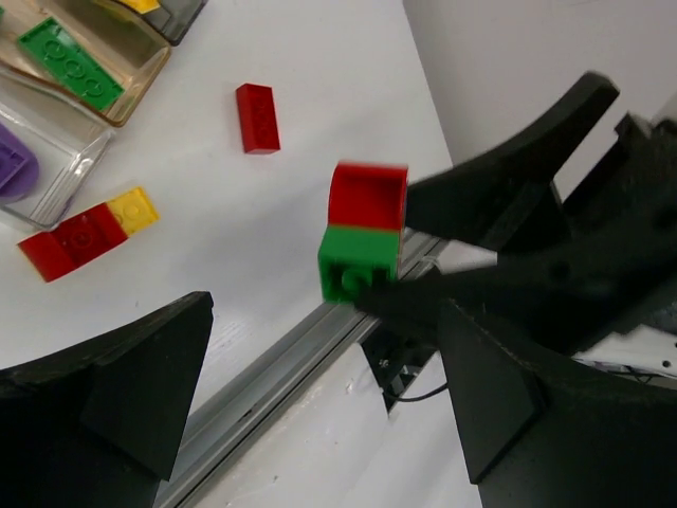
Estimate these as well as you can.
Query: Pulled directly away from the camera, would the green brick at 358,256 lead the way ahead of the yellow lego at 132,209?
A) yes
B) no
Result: B
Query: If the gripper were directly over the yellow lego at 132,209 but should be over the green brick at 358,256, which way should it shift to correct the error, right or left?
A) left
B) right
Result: B
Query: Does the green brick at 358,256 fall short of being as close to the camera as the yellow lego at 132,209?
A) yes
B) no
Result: B
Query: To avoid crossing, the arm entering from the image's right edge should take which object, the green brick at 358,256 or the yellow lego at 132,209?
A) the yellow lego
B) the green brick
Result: B
